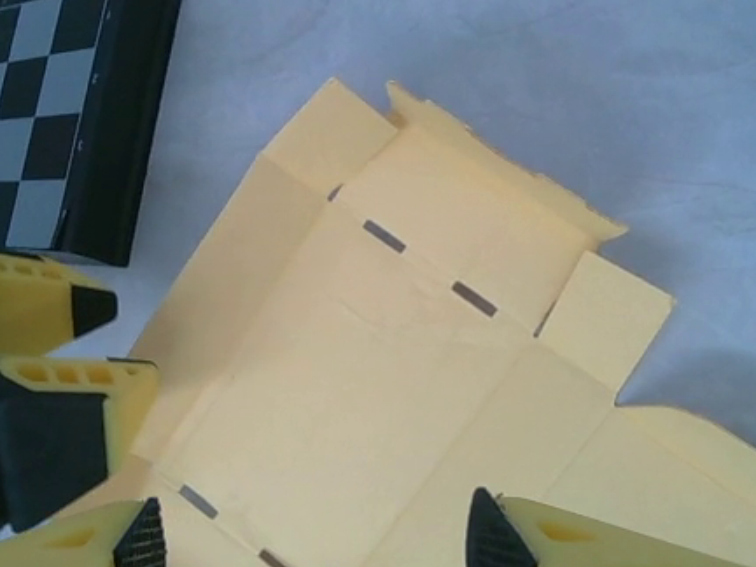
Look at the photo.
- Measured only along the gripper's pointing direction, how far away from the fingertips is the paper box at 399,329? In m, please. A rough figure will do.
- 0.20 metres
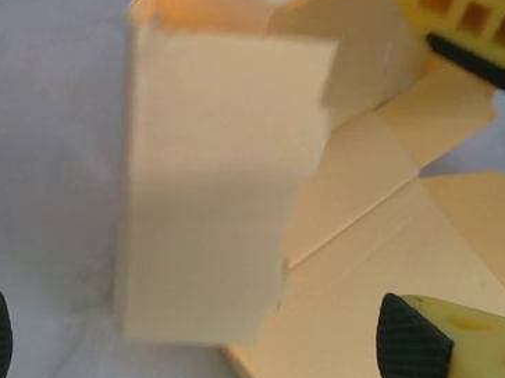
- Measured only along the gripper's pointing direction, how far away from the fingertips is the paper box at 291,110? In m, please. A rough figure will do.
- 0.03 metres
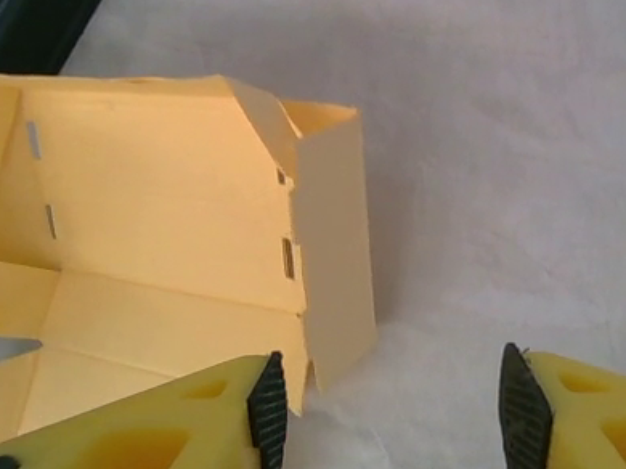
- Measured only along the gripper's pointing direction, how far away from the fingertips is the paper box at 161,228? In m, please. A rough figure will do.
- 0.18 metres
